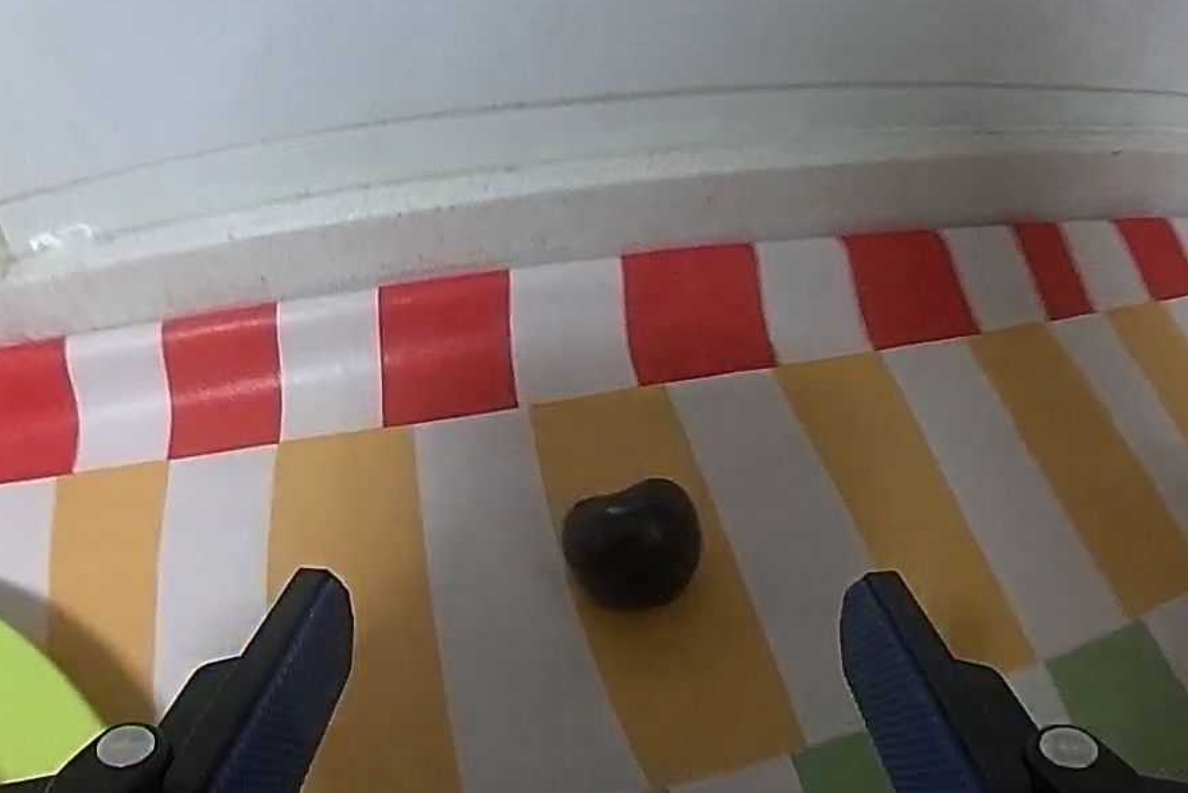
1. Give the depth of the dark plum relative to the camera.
about 17.2 cm
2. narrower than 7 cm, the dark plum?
yes
